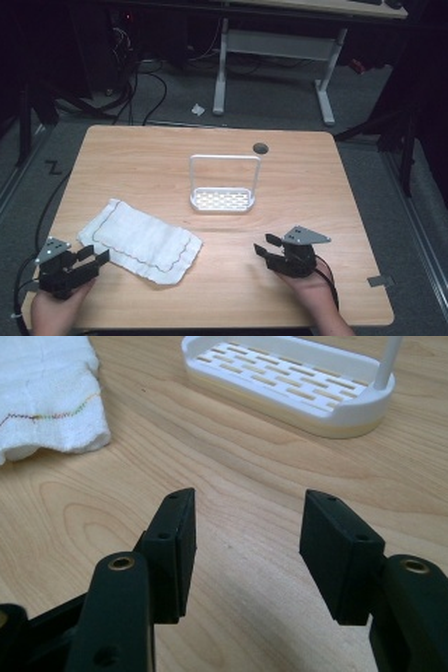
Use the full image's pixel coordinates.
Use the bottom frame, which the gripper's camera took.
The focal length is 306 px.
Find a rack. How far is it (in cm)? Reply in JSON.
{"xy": [289, 382], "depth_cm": 22.2}
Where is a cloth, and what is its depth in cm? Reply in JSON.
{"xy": [6, 395], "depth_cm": 20.8}
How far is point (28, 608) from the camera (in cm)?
13.9
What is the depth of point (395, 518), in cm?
15.5
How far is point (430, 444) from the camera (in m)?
0.19
